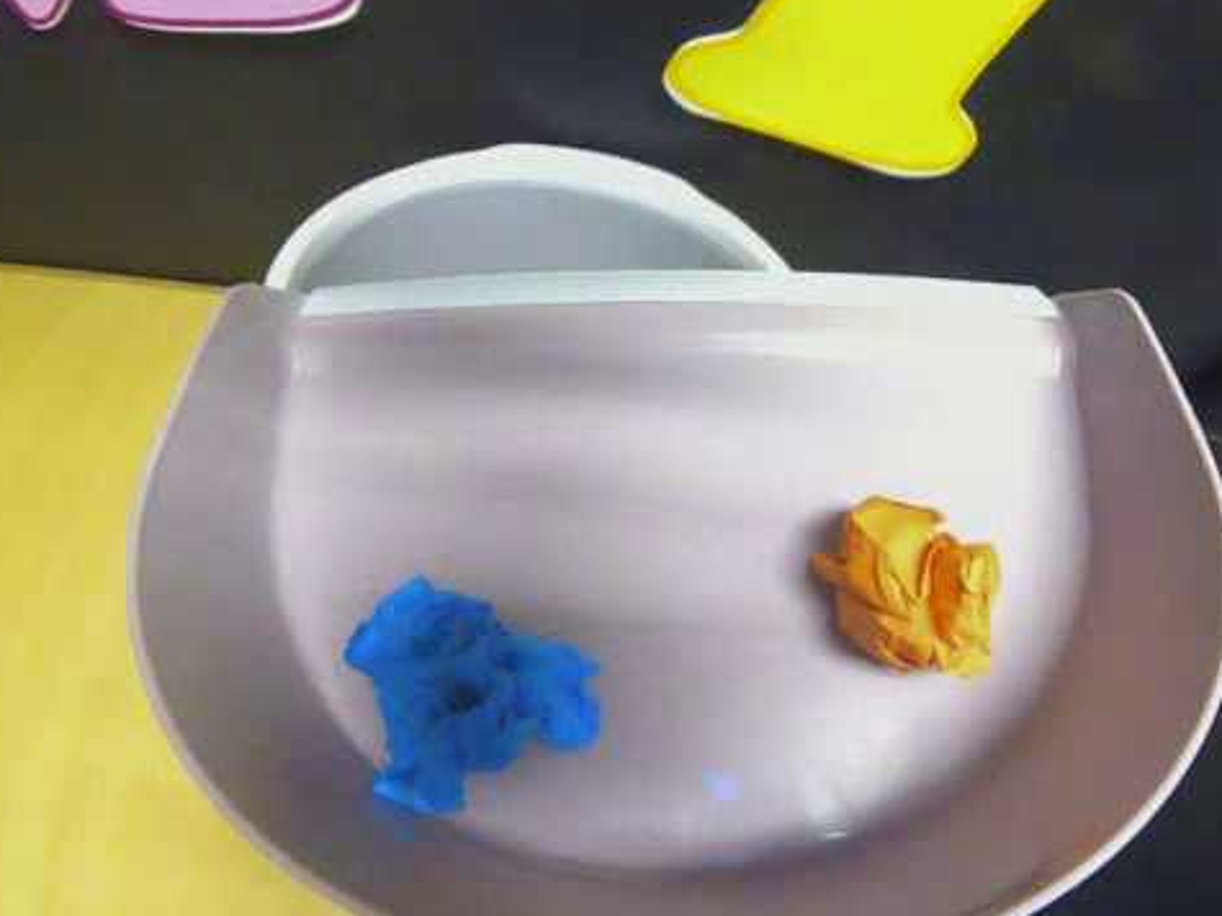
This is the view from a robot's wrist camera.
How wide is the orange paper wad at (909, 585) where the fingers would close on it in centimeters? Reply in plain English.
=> Best guess: 3.8 centimeters.
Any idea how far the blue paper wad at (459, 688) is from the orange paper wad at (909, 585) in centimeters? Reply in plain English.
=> Around 9.4 centimeters, point to point.
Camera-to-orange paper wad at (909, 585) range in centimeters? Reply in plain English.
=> That's 16.3 centimeters.
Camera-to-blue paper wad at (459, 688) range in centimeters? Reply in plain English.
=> I'd estimate 15.9 centimeters.
